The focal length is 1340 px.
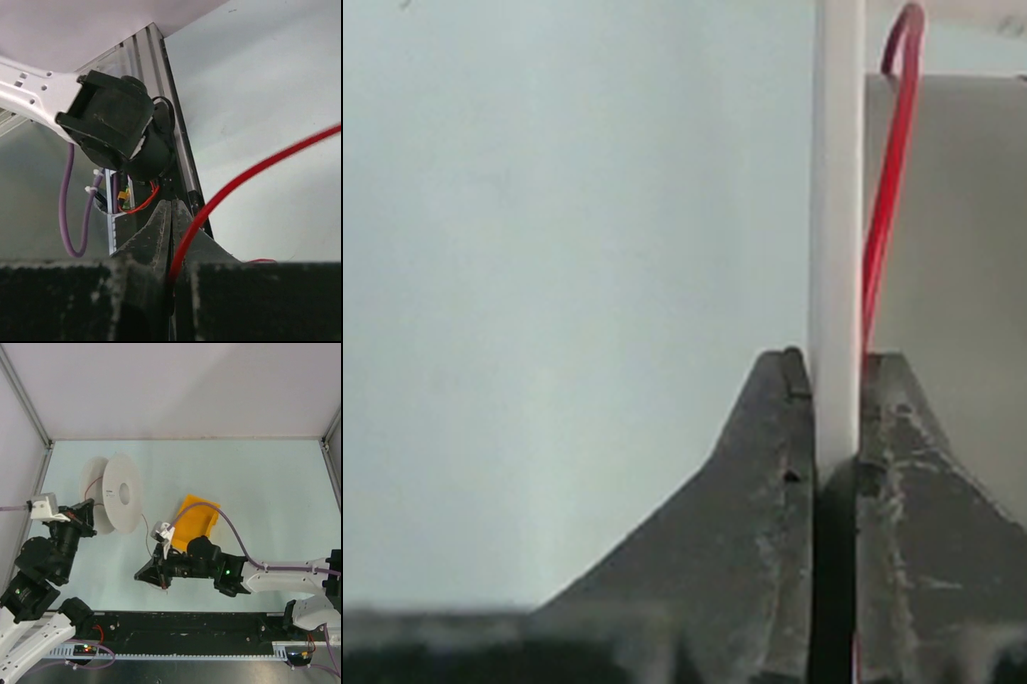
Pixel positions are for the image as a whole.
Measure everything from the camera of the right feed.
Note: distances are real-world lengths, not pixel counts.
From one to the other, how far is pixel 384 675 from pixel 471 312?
1.728 ft

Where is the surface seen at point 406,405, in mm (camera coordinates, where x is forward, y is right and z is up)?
(523, -102, -23)

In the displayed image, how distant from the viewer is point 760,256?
61.5cm

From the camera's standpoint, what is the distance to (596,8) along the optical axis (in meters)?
0.695

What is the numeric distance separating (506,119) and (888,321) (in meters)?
0.488

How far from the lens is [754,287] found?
601mm

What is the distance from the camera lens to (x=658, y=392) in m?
0.553

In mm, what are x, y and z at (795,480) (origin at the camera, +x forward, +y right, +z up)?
(106, 9, -11)

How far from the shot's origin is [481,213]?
1.937 ft

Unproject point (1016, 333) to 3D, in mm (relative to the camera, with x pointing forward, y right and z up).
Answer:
(161, 41, 1)

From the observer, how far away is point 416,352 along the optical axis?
538 millimetres

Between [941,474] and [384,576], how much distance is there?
39.9cm

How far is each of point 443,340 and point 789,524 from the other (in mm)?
458

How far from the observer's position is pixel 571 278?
22.81 inches

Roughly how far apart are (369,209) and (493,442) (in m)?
0.123

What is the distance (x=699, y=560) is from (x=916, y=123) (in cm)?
9.5

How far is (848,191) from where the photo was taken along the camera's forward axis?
0.363ft

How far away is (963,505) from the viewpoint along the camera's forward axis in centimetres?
10.0
